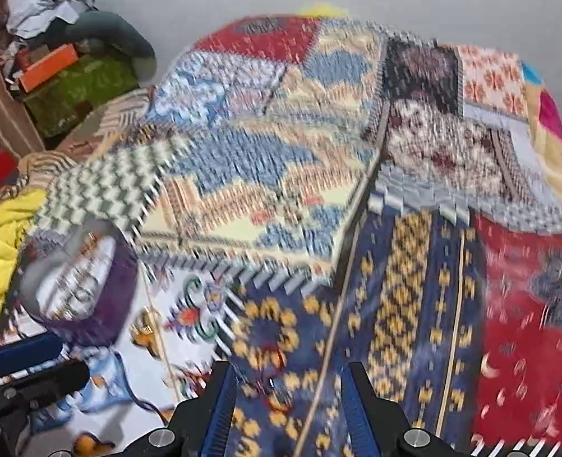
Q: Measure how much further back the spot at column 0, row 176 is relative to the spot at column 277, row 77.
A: 35 centimeters.
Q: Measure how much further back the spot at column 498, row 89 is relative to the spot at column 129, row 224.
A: 21 centimeters.
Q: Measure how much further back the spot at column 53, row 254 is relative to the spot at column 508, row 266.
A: 6 centimeters.
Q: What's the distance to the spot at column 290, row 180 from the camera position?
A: 27 centimeters.
